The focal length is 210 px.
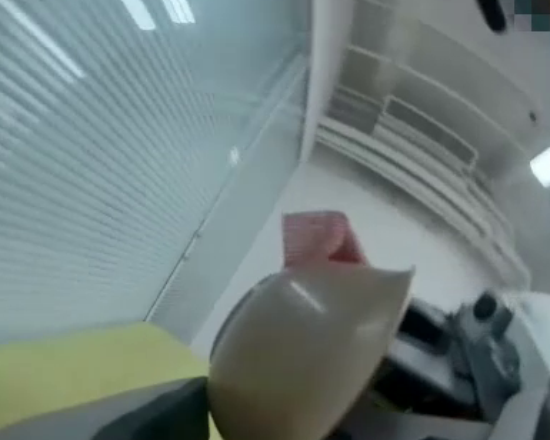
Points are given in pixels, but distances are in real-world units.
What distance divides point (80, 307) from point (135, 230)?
255 mm

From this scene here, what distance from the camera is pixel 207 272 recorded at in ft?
3.701

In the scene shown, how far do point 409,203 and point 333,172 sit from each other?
865mm

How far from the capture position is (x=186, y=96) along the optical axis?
48.9 centimetres

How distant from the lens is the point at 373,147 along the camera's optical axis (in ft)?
6.325

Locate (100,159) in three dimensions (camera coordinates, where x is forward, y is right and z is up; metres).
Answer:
(0.330, -0.316, 0.136)

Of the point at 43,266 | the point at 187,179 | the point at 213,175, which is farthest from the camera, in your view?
the point at 213,175

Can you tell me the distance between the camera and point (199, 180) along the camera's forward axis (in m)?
0.698

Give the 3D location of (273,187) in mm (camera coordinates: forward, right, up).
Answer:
(1619, -8, 233)

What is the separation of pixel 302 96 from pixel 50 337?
63.75 inches

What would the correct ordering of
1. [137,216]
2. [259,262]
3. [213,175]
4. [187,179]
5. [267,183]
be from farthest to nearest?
[259,262] > [267,183] > [213,175] > [187,179] > [137,216]

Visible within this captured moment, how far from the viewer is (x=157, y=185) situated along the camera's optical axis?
517mm

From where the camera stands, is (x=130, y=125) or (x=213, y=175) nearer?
(x=130, y=125)

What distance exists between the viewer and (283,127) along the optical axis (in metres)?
1.260

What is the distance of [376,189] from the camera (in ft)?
7.403

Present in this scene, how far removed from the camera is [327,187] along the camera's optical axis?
2.158m

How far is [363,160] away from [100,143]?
6.899 feet

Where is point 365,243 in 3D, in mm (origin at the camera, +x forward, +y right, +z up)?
(2003, 826, -190)

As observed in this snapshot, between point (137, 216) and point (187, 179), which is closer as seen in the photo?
point (137, 216)

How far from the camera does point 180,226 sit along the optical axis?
2.288 ft

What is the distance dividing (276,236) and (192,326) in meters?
1.014

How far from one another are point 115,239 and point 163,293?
0.398 meters

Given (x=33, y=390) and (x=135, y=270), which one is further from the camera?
(x=135, y=270)
